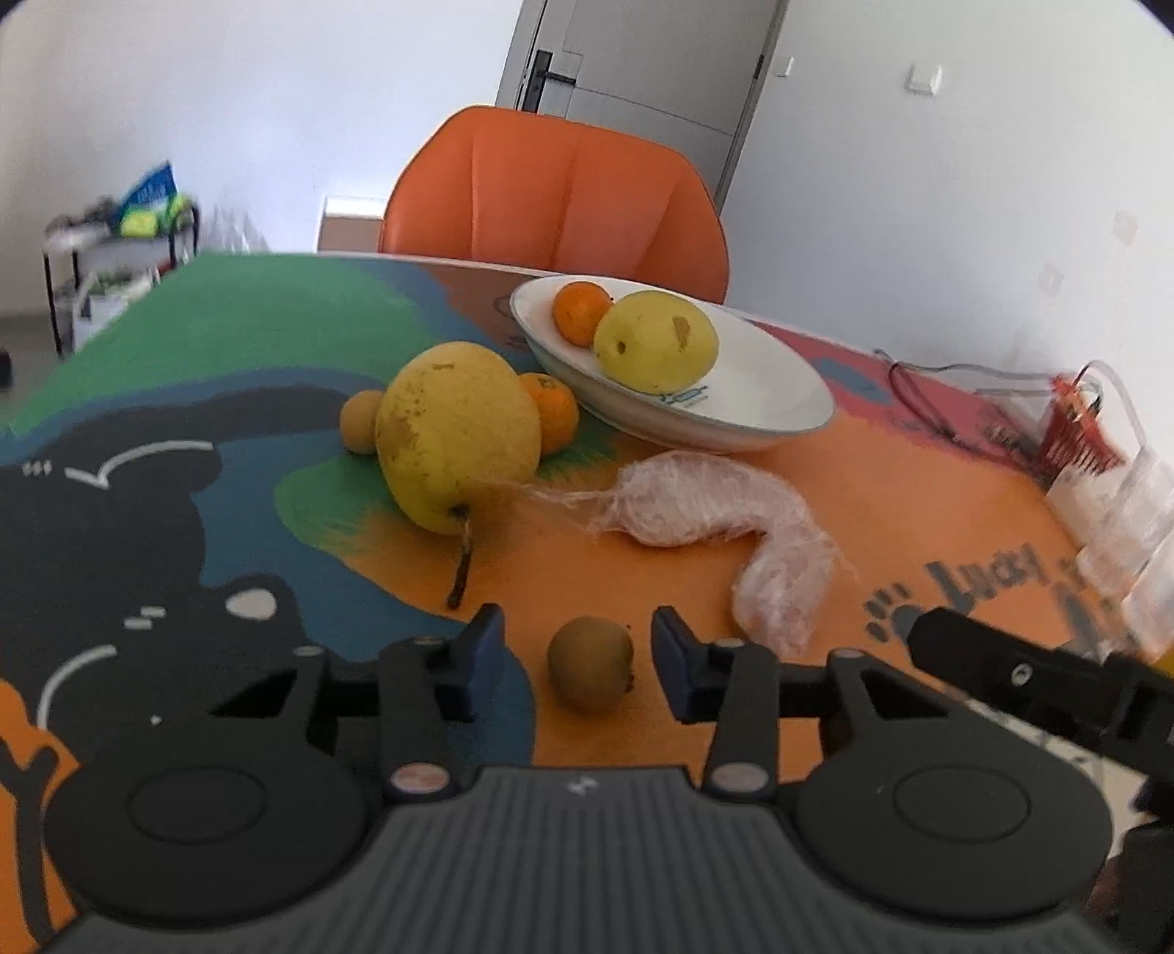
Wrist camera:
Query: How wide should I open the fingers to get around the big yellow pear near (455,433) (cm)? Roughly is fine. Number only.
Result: 6
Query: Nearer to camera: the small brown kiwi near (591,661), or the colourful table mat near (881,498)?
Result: small brown kiwi
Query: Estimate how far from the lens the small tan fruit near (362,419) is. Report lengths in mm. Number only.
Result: 212
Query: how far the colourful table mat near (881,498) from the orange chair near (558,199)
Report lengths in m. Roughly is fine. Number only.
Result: 0.61
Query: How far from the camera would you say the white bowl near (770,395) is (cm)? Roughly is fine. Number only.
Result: 34
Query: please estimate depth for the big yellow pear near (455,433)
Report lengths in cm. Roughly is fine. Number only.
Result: 17
